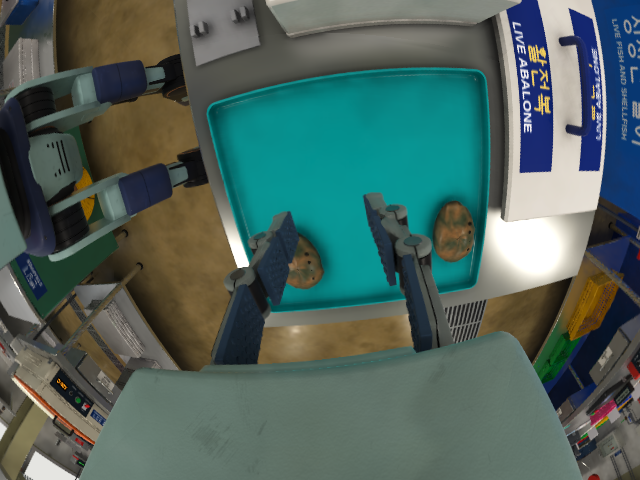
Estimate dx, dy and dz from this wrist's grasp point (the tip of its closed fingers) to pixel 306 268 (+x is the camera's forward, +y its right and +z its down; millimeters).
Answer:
(126, -21, 38)

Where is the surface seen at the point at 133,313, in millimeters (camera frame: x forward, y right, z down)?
(1280, -1131, 446)

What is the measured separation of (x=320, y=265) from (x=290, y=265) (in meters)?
0.035

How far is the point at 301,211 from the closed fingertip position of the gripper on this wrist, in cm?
12.8

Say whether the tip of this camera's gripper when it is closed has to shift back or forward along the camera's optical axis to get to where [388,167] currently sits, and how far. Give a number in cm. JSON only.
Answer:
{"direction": "forward", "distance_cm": 9.4}

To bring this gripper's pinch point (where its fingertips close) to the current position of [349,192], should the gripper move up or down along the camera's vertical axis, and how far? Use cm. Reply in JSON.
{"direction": "up", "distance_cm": 4.5}

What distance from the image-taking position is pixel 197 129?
256mm

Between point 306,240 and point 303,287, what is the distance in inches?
2.48

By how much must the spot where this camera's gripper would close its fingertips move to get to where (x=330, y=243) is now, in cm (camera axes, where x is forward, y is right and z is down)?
(13.9, 0.6, 1.0)

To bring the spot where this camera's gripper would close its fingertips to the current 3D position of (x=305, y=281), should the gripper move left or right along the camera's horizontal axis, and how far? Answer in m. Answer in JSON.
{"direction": "left", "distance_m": 0.023}

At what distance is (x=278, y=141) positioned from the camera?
0.258 m

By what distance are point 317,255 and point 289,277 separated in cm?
4.3

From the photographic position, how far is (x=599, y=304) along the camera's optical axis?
1.070 m

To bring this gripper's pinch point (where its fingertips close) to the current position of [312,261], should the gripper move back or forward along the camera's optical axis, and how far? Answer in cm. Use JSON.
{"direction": "forward", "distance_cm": 12.8}

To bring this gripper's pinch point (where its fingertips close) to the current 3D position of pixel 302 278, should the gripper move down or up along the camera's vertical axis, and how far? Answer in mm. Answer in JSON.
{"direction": "down", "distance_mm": 51}

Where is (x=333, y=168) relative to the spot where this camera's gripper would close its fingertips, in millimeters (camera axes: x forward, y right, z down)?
(98, 8, -69)

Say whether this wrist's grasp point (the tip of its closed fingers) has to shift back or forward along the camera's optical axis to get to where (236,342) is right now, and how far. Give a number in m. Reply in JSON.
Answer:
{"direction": "back", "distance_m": 0.081}

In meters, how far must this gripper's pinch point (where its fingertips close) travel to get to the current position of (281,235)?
0.032

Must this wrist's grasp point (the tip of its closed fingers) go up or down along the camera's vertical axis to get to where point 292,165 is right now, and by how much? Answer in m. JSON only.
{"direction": "up", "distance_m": 0.072}

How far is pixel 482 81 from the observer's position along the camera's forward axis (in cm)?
20.1
